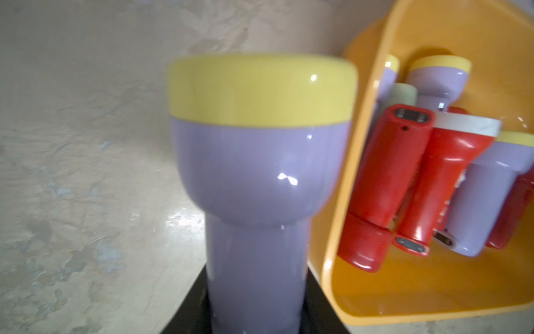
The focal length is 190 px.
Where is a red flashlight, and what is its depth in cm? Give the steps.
Pixel: (393, 151)
Edge pixels: (353, 265), (410, 105)
Apparent size = sqrt((410 - 353)^2 + (265 - 105)^2) = 170 px
Real size: about 12.3 cm
Depth = focal length * real size / apparent size = 190 * 12.3 / 170 = 13.7 cm
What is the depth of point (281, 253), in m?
0.05
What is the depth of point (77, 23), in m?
0.13
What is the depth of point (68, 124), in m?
0.14
